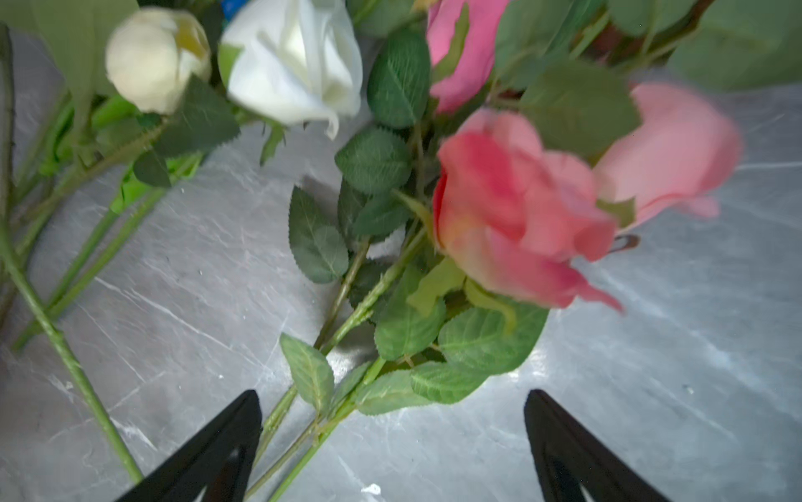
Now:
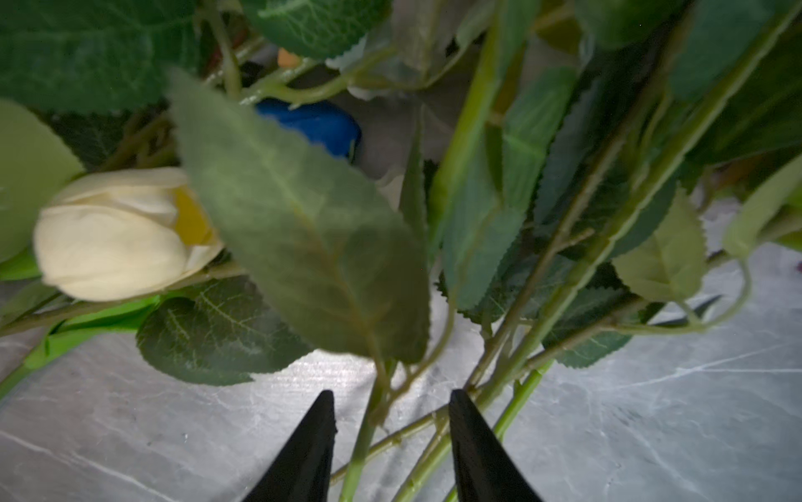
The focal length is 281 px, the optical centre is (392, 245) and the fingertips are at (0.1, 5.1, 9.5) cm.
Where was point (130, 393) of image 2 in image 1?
[164, 239]
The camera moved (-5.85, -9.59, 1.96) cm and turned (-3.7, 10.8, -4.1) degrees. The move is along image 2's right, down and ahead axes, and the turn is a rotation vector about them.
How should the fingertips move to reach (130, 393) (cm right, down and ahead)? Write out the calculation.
Same point in image 1: (164, 239)
Lens distortion: small
Corrected for the turn = (164, 239) rotated by (3.7, -10.8, 4.1) degrees = (59, 196)
Shift in y = 196 − 393 = -197 px
Pixels from centre = 196 − 245 = -49 px
Depth = (focal length × move down − pixels from centre × move ahead) / shift = (281 × (-9.59) − (-49) × 1.96) / (-197) = (-2694.79 − (-96.04)) / (-197) = -2598.75 / (-197) = 13.2 cm
Right of the camera ≈ -12.3 cm
Down from the camera ≈ 6.5 cm
From the fingertips = (right, down, depth) − fingertips = (-12.3, 6.5, 13.2) − (0.1, 5.1, 9.5) = (-12.4, 1.4, 3.7) cm
Between the fingers? no
